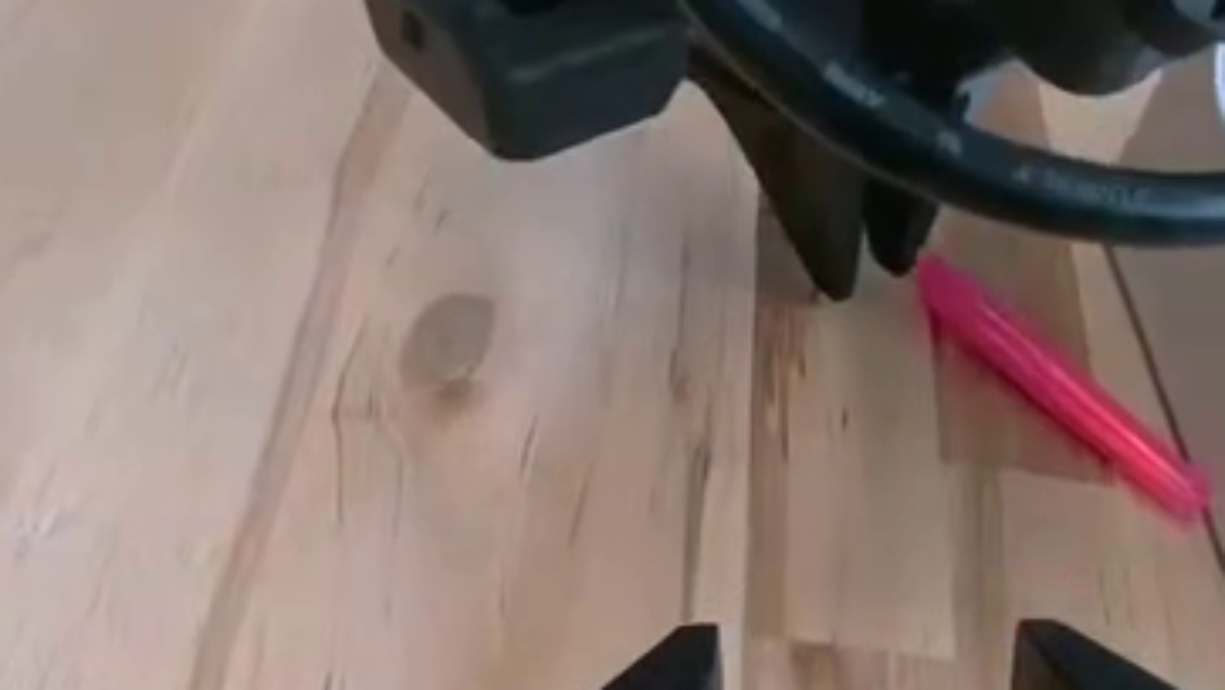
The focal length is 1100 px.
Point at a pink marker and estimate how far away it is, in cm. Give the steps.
Position in the image: (962, 306)
Edges: (917, 272), (1203, 510)
Size in the image = sqrt((1203 - 917)**2 + (510 - 272)**2) = 372 px
True size ~ 8.9 cm
Depth = focal length * true size / size in the image = 1100 * 8.9 / 372 = 26.3 cm
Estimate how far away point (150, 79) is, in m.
0.25
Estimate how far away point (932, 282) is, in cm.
26.9
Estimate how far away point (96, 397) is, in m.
0.20
